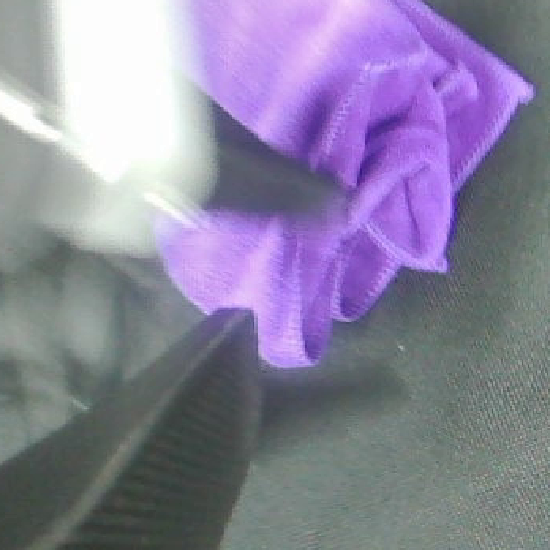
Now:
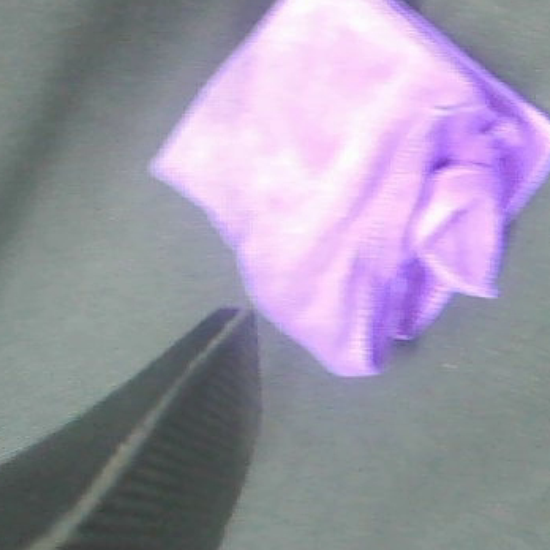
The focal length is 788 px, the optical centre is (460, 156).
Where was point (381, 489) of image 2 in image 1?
[327, 482]
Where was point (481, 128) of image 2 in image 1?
[428, 83]
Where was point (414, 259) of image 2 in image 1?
[355, 233]
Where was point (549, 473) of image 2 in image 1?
[511, 462]
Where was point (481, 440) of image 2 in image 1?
[436, 427]
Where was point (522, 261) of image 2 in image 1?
[479, 229]
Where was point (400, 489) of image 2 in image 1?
[348, 482]
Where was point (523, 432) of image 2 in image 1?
[483, 417]
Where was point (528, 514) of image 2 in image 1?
[489, 507]
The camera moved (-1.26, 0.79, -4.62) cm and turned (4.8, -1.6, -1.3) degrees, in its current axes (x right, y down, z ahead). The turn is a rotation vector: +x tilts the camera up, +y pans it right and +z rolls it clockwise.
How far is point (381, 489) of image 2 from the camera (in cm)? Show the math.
Match in image 1: (327, 482)
Lens distortion: small
Corrected for the turn = (327, 482) rotated by (-4.8, 1.6, 1.3) degrees = (336, 558)
Shift in y = 558 - 489 = 69 px
Pixels from centre = 558 - 156 = 402 px
Depth = (focal length * move down - pixels from centre * move ahead) / shift = (788 * 0.79 - 402 * (-4.62)) / 69 = (622.52 - (-1857.24)) / 69 = 2479.76 / 69 = 35.9 cm
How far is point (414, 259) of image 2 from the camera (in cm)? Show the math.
Match in image 1: (355, 233)
Lens distortion: small
Corrected for the turn = (355, 233) rotated by (-4.8, 1.6, 1.3) degrees = (374, 298)
Shift in x = 374 - 414 = -40 px
Pixels from centre = 374 - 460 = -86 px
Depth = (focal length * move right - pixels from centre * move ahead) / shift = (788 * (-1.26) - (-86) * (-4.62)) / (-40) = (-992.88 - 397.32) / (-40) = -1390.2 / (-40) = 34.8 cm
